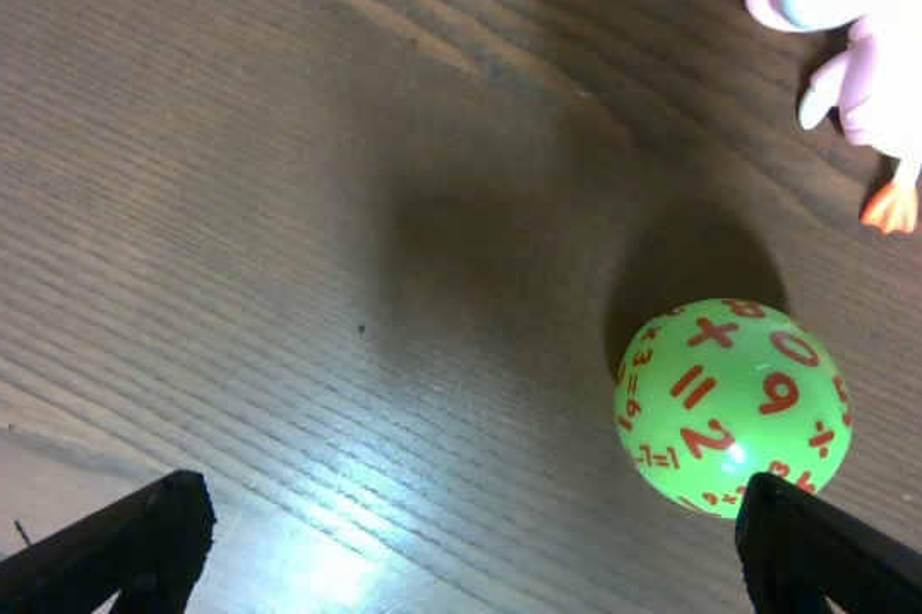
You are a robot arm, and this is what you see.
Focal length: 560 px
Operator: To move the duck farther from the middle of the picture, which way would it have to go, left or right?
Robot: Right
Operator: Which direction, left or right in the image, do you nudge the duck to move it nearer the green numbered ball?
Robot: Left
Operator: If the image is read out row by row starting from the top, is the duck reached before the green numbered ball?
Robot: Yes
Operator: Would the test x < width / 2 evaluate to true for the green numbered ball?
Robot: No
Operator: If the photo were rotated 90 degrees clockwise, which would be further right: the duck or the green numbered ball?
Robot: The duck
